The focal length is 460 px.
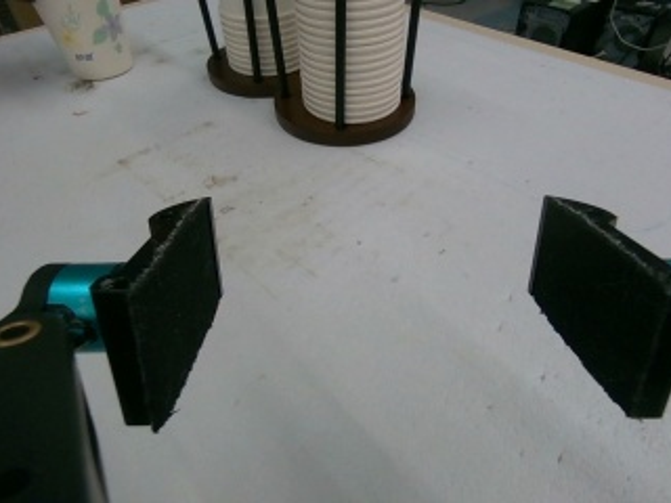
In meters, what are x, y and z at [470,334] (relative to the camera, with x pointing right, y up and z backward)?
(0.061, -0.037, -0.205)

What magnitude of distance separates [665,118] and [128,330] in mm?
398

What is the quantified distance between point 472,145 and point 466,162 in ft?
0.074

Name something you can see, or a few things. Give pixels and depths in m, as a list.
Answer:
- rack (344, 135): 0.312 m
- cup (89, 36): 0.384 m

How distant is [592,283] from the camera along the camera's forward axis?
0.090 meters

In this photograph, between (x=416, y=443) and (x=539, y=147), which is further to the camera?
(x=539, y=147)

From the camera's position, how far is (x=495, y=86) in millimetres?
378

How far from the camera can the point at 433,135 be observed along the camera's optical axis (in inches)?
12.83

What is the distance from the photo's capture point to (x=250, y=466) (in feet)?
0.549

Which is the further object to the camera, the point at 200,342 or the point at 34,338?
the point at 200,342

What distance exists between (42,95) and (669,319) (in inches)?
18.26

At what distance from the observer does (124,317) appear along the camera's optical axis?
0.070m

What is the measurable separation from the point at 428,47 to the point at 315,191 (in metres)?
0.250

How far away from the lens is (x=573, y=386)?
186 mm

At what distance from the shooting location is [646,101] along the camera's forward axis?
1.159 ft

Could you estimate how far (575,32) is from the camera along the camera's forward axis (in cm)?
142.3

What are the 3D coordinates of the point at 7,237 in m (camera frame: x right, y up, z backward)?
(-0.188, 0.008, -0.261)

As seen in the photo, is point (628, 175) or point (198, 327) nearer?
point (198, 327)
